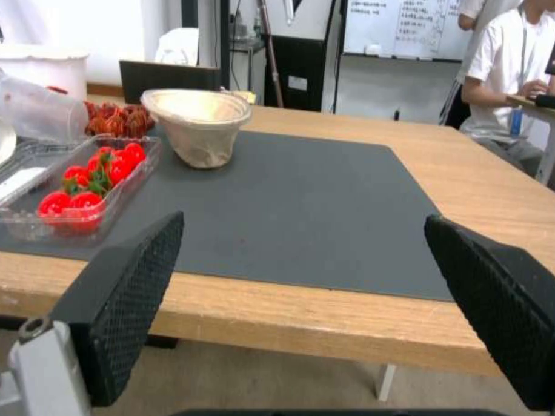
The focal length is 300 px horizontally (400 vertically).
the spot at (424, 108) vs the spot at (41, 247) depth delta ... 2481 millimeters.
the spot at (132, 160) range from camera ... 376 millimeters.
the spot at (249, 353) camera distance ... 1112 millimeters.
